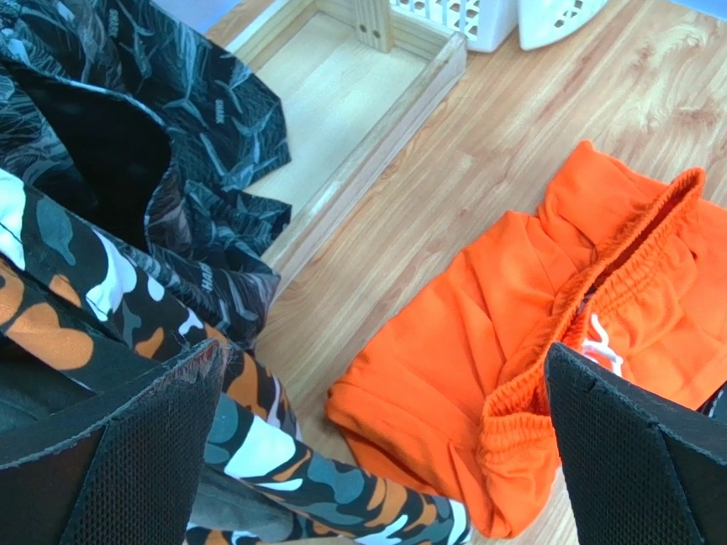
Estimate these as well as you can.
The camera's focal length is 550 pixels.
The camera is separated from the surface at column 92, row 60 by thirty-seven centimetres.
The surface at column 155, row 395 appears at a camera distance of eleven centimetres.
Seen from the camera, the surface at column 523, row 318 lies at a depth of forty-nine centimetres.
From the viewpoint of this photo, the surface at column 345, row 12 is seventy centimetres away.
The distance from the camera to the surface at column 285, row 47 is seventy-one centimetres.
The surface at column 490, row 46 sits sixty-five centimetres from the camera.
